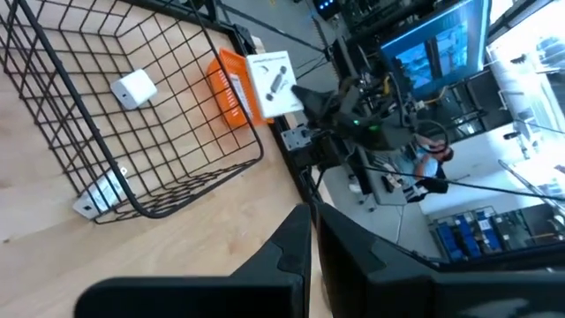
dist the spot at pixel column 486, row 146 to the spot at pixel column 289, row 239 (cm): 589
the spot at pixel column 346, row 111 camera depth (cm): 48
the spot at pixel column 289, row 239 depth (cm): 7
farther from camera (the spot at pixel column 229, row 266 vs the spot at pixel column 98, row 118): spot at pixel column 229, row 266
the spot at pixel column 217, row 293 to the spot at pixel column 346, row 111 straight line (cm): 47
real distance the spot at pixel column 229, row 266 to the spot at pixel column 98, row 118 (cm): 28
